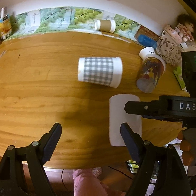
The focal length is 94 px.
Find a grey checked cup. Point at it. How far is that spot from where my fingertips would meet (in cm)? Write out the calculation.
Where the fingertips would meet: at (89, 123), depth: about 13.1 cm
Grey checked cup: at (99, 71), depth: about 17.0 cm
Ahead = object depth - fingertip depth = 17.0 - 13.1 = 3.9 cm
Right of the fingertips: about 1.8 cm
Down from the fingertips: about -8.6 cm
Straight-line distance = sqrt(ahead^2 + right^2 + down^2) = sqrt(3.9^2 + 1.8^2 + (-8.6)^2) = 9.6 cm
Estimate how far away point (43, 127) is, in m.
0.156
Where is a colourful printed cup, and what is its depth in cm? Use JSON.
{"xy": [150, 72], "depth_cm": 20.0}
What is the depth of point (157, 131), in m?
0.200
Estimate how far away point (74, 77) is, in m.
0.215
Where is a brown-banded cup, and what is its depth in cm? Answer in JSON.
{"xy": [105, 25], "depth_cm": 31.3}
